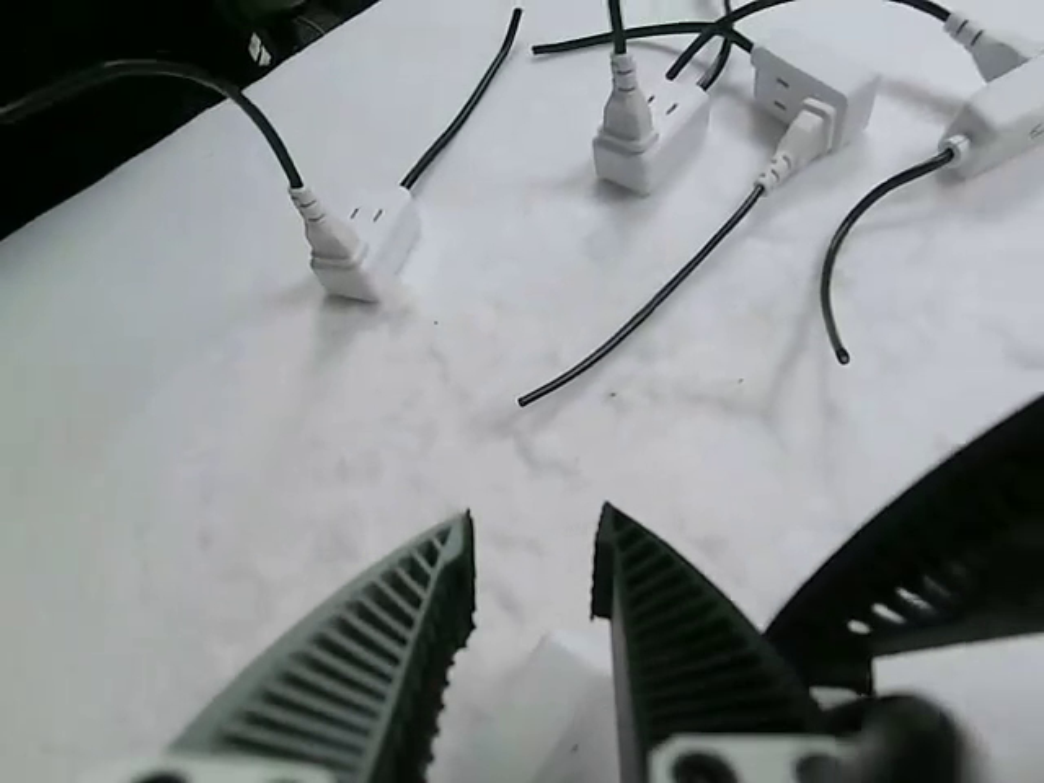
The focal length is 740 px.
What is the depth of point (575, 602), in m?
0.21
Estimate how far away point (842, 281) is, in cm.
23.1
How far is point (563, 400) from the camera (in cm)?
23.2
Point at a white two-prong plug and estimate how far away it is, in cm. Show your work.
Pixel: (361, 248)
Edge pixels: (310, 244), (413, 244)
Size in pixels = 413 - 310 = 103 px
Real size ~ 3.7 cm
Depth = focal length * real size / size in pixels = 740 * 3.7 / 103 = 26.6 cm
